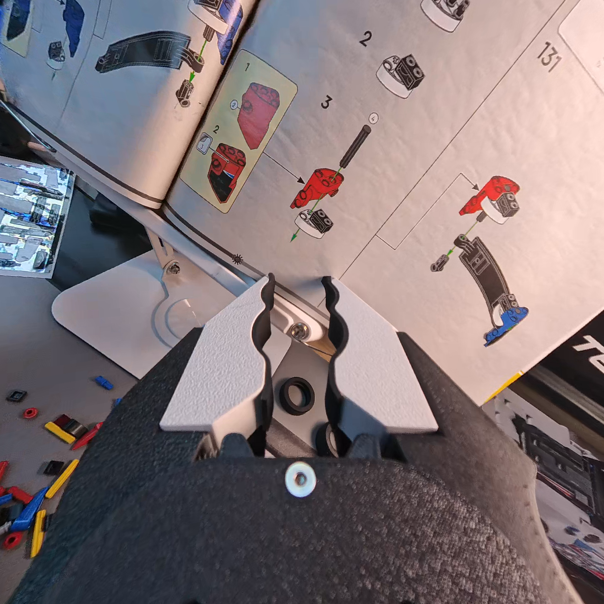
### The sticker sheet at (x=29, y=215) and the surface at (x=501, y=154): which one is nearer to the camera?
the surface at (x=501, y=154)

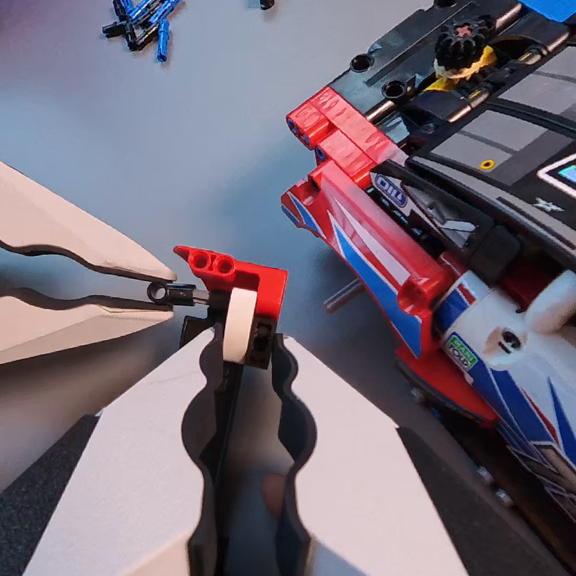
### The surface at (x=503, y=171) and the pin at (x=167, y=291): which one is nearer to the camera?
the surface at (x=503, y=171)

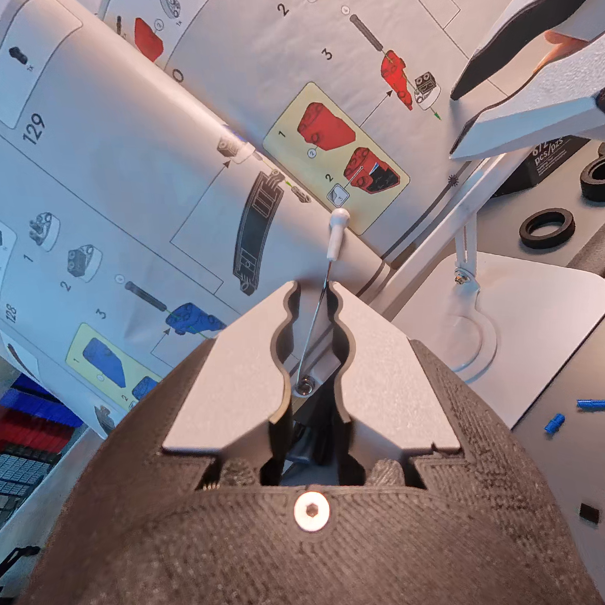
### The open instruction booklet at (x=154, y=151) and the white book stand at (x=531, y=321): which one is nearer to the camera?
the open instruction booklet

